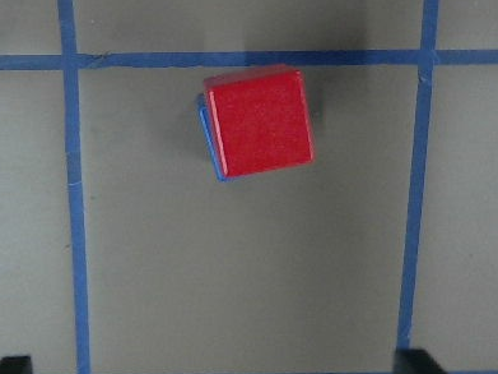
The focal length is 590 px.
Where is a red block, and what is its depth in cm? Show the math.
Pixel: (257, 106)
Endpoints: (212, 128), (307, 110)
Apparent size = sqrt((307 - 212)**2 + (128 - 110)**2) = 97 px
Real size ~ 5.0 cm
Depth = focal length * real size / apparent size = 590 * 5.0 / 97 = 30.4 cm
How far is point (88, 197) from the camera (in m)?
0.416
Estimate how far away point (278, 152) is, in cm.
31.0
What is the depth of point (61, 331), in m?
0.438
